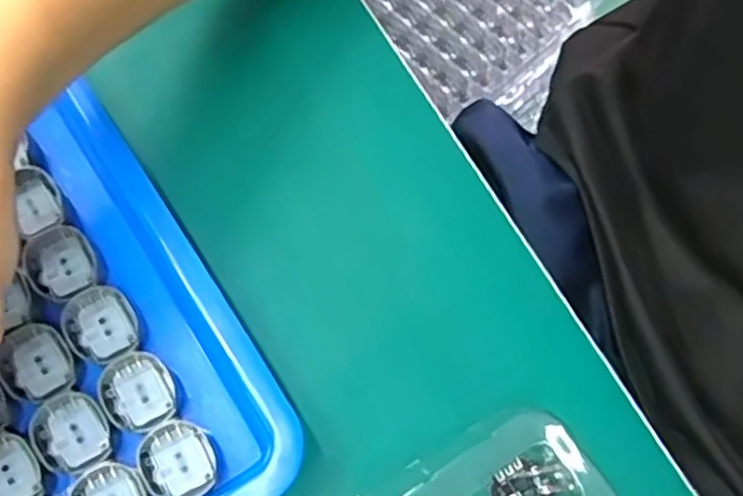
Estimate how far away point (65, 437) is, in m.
0.25
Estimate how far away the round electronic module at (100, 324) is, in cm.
26.2
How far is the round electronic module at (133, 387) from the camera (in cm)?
25.7
